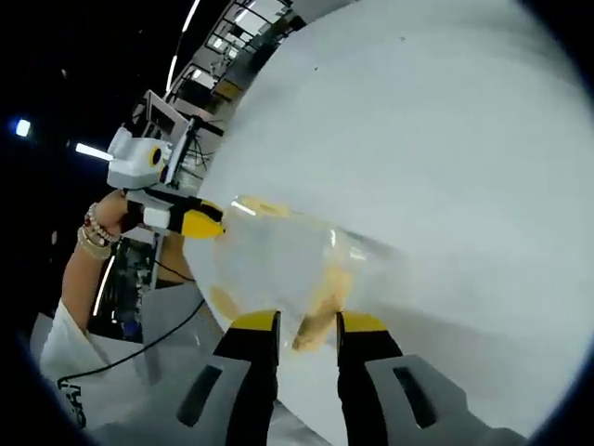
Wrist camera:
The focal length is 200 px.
Input: From the camera's point of view, how much farther is the spot at <328, 61> than the spot at <332, 192>? Tell me briefly.
Output: My estimate is 9.9 centimeters.
Input: If you stretched a string from the spot at <253, 323> straight to the spot at <332, 192>, how long would it be? Tell me briefly.
Output: approx 16.8 centimeters
Input: From where this photo was taken, how far away is the spot at <228, 92>? Tell me briefly.
Output: Somewhere near 351.0 centimeters.
Input: I'd like the distance from the camera to the spot at <471, 255>. Tell me briefly.
Output: The camera is 10.8 centimeters from the spot at <471, 255>.
